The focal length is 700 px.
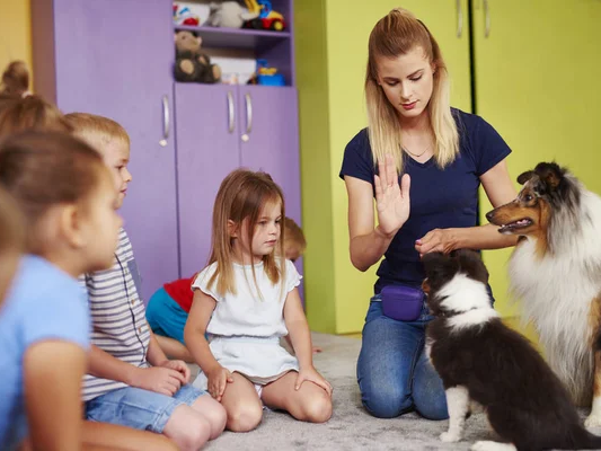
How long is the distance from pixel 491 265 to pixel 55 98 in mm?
2745

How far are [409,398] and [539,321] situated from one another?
48 cm

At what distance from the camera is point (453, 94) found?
4.32 meters

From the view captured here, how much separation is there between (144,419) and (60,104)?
2.41 meters

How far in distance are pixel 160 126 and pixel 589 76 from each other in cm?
290

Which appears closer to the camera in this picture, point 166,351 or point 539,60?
point 166,351

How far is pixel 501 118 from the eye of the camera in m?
4.44

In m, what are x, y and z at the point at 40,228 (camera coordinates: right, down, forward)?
(-0.41, 0.00, 1.11)

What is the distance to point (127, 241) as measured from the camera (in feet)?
6.69

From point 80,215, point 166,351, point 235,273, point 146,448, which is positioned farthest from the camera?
point 166,351

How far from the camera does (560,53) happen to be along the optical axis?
15.2 feet

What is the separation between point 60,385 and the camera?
103 cm

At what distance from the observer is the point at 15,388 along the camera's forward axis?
41.8 inches

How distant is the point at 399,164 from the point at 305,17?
6.62 feet

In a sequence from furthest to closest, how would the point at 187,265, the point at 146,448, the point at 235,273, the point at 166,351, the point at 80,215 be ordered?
the point at 187,265 > the point at 166,351 > the point at 235,273 > the point at 146,448 > the point at 80,215

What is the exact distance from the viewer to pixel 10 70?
1.66 meters

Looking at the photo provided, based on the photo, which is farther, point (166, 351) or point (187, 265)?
point (187, 265)

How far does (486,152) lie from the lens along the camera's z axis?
2.48 meters

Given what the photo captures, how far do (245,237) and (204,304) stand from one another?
10.3 inches

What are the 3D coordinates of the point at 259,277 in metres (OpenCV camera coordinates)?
(-0.14, 0.18, 2.37)

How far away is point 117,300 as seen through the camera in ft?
6.15

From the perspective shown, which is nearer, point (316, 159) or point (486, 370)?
point (486, 370)

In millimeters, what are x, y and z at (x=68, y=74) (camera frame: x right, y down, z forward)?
(-1237, -802, 3726)
